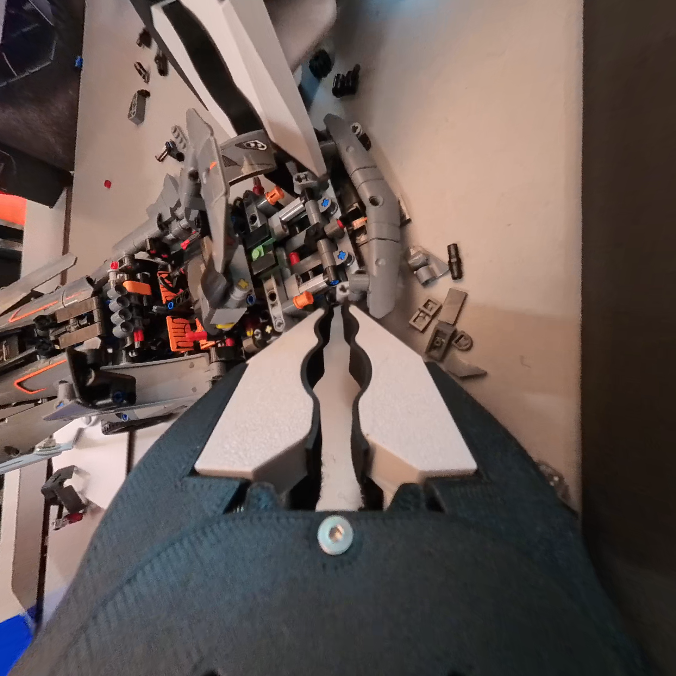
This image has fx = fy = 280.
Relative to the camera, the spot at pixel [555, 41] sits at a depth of 11.9 centimetres.
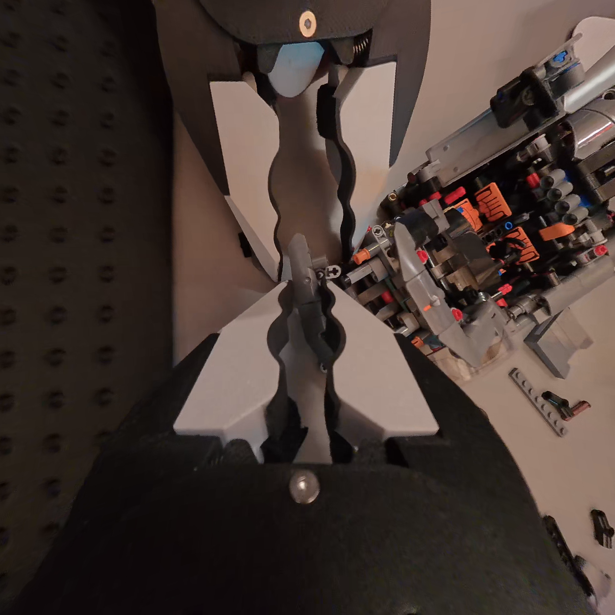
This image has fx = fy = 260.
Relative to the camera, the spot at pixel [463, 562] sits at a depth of 4.1 centimetres.
